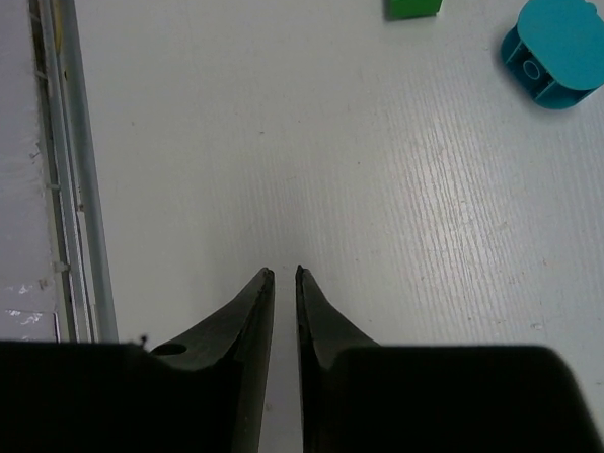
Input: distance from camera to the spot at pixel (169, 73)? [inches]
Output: About 11.8 in
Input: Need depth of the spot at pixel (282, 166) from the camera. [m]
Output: About 0.279 m
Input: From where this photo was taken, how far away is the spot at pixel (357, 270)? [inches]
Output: About 10.4 in
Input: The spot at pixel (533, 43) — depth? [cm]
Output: About 22.6 cm
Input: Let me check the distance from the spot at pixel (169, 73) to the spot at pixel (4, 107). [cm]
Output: About 14.3 cm
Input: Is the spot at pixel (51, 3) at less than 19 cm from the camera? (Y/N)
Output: N
